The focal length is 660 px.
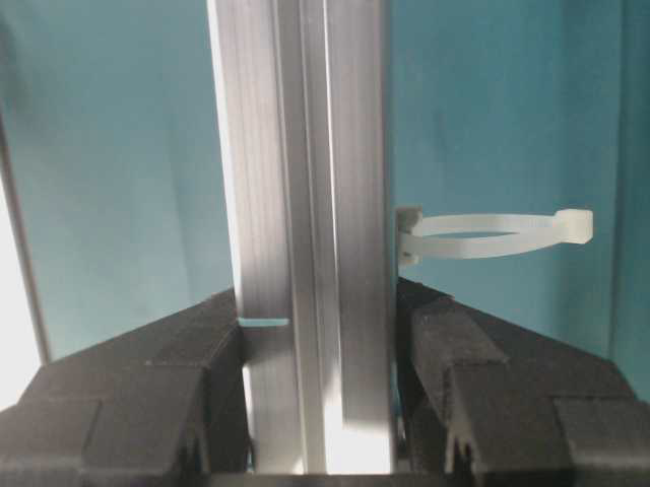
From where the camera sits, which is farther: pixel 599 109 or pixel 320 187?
pixel 599 109

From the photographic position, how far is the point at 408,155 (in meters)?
0.47

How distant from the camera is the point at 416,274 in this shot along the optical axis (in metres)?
0.49

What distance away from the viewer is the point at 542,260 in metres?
0.48

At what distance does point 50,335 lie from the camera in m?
0.55

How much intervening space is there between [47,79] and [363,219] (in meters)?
0.45

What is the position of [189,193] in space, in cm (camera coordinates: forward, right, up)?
(50.2, -10.0, 4.6)

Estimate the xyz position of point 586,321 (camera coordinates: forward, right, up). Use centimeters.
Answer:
(48.6, 19.6, -5.0)

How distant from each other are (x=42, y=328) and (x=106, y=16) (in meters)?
0.26

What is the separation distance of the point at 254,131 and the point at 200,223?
16.10 inches

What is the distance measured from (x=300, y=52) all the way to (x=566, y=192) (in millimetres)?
402

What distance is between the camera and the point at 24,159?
1.672ft

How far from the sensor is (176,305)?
530 millimetres

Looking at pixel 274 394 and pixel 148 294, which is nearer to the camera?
pixel 274 394

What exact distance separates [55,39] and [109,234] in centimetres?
14.9

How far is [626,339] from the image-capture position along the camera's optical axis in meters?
0.49

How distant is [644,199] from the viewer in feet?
1.50

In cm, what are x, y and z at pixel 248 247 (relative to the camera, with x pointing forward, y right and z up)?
(11.1, -1.2, 0.1)

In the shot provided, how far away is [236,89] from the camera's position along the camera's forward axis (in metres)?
0.11
